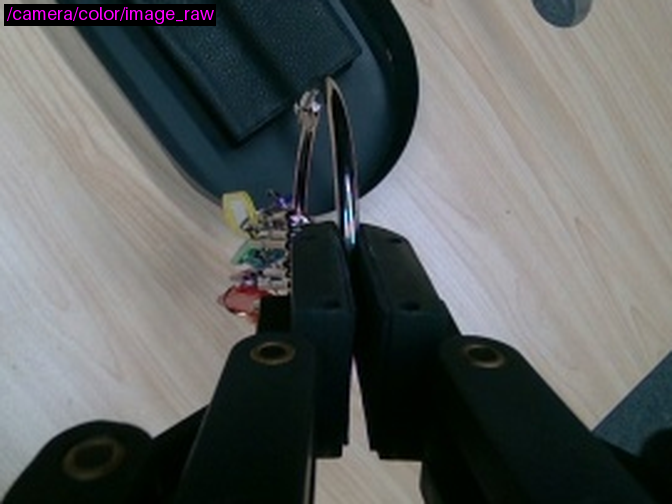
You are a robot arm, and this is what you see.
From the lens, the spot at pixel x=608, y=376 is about 15.2 inches away.
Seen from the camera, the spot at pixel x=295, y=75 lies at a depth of 12.2 inches.
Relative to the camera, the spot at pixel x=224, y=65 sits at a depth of 11.5 inches.
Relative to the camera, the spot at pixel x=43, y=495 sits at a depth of 2.0 inches.
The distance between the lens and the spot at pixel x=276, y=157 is 12.6 inches.
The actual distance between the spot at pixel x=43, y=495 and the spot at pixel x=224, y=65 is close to 10.8 inches.
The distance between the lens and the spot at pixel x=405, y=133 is 12.4 inches.
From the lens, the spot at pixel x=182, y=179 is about 12.0 inches away.
